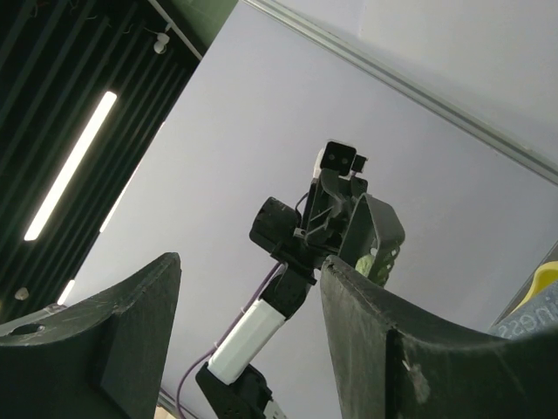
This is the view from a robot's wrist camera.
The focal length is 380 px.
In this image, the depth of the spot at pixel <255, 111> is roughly 96 centimetres.
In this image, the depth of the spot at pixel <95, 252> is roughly 102 centimetres.
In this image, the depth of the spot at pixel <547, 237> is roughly 90 centimetres.
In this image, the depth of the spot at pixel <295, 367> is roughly 98 centimetres.
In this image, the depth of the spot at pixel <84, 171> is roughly 261 centimetres.
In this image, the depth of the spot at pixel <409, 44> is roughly 77 centimetres.
